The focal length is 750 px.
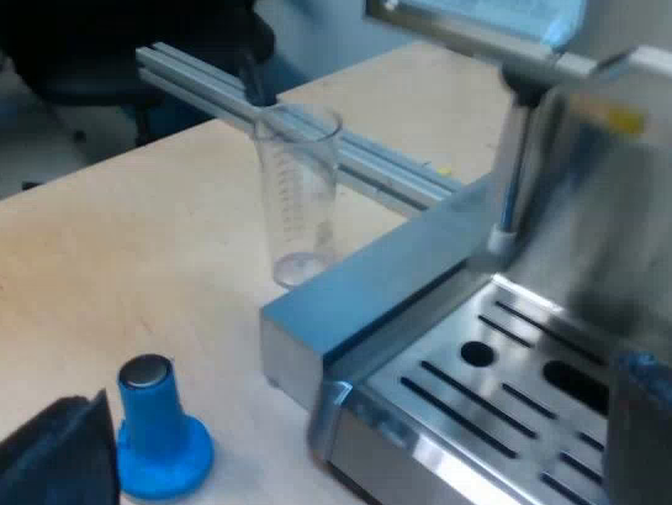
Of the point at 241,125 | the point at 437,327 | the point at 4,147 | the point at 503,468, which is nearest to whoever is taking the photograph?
the point at 503,468

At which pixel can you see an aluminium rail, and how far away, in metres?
(199, 79), 0.687 metres

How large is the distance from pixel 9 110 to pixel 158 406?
2.171 meters

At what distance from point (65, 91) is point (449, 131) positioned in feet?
2.735

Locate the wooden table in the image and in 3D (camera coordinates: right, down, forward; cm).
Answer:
(85,263), at (-17.2, 0.8, 52.2)

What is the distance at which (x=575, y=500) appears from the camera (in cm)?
31.1

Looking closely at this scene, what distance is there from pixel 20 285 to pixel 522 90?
13.58 inches

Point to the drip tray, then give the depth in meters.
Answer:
[493,388], 0.356 meters

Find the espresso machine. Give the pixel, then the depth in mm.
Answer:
(630, 227), 352 mm

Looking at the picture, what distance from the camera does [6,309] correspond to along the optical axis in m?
0.484

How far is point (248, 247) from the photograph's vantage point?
537mm

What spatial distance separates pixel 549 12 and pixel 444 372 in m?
0.196

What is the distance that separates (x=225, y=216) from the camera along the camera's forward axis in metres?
0.569

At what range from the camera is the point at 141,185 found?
23.68 inches

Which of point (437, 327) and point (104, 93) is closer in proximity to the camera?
point (437, 327)

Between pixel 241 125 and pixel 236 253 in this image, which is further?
pixel 241 125

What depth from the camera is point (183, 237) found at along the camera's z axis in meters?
0.547

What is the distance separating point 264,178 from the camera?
453 millimetres

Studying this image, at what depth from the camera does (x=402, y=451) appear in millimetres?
334

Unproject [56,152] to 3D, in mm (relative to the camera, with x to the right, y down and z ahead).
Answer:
(-760, -271, 2074)

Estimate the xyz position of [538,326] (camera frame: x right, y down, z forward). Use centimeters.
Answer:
(10.5, 3.9, 39.1)
